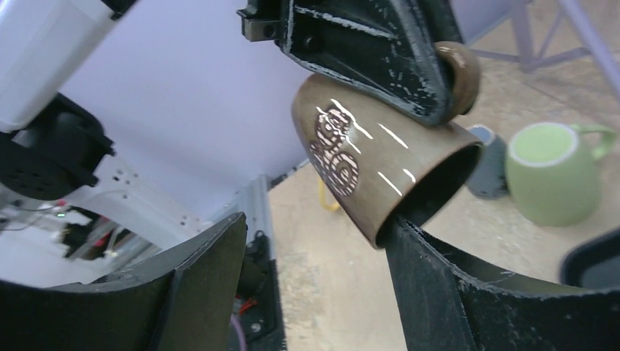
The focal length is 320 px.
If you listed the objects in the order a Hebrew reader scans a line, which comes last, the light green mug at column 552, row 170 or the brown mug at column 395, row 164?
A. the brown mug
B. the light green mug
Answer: A. the brown mug
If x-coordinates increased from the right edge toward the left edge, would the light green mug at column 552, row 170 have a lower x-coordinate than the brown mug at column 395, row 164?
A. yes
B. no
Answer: A. yes
